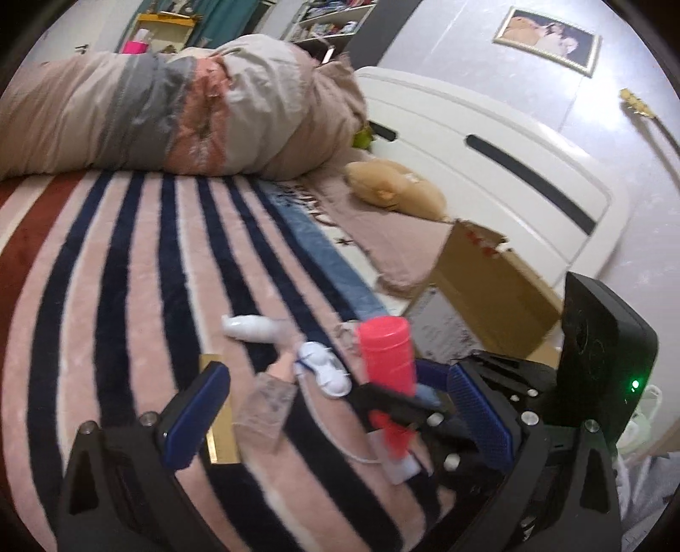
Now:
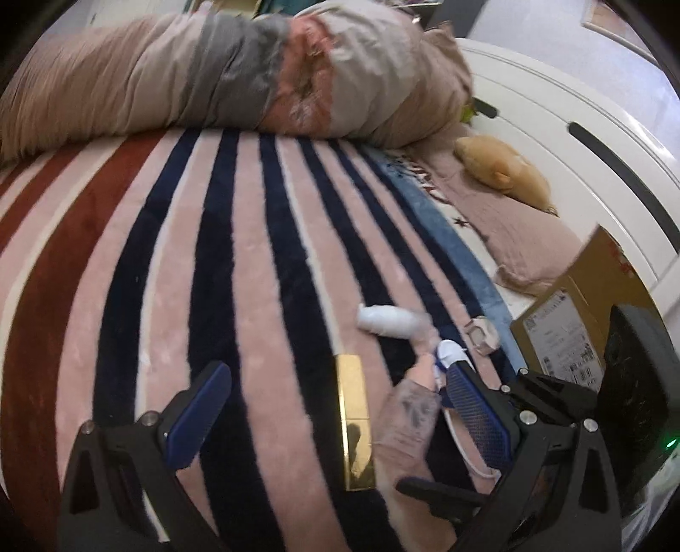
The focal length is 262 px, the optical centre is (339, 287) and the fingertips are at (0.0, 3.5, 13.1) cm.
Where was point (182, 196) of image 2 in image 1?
[93, 234]
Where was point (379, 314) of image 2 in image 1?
[241, 323]
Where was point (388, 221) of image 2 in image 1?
[266, 246]
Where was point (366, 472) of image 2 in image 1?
[228, 448]
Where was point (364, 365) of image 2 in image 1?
[231, 366]
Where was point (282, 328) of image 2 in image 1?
[162, 337]
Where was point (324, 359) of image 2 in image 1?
[193, 361]
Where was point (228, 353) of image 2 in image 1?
[122, 357]
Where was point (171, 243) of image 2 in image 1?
[84, 273]
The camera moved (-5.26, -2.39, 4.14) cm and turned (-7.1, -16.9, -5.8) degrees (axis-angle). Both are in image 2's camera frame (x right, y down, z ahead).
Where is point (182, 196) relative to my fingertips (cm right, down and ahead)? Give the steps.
Match in image 1: (93, 234)
Lens distortion: too large to triangulate
Depth ≈ 23.4 cm
Right of the camera ≈ -17.1 cm
Down from the camera ≈ -9.9 cm
From the fingertips = (right, down, depth) - fingertips = (-17.1, -9.9, 23.4) - (0.0, 3.5, 13.1) = (-17.1, -13.4, 10.3) cm
Is that point where the fingertips would close? no
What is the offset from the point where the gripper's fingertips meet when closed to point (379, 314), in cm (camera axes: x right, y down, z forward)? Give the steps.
Match in image 1: (241, 323)
Lens distortion: too large to triangulate
Depth ≈ 20.0 cm
Right of the camera = (x - centre x) * depth / focal length = (379 - 339) * 20.0 / 262 = 3.1 cm
Down from the camera = (y - centre y) * depth / focal length = (314 - 287) * 20.0 / 262 = 2.1 cm
From the fingertips = (right, down, depth) - fingertips = (3.1, 2.1, 20.0) - (0.0, 3.5, 13.1) = (3.1, -1.4, 6.9) cm
Is that point where the fingertips would close? no
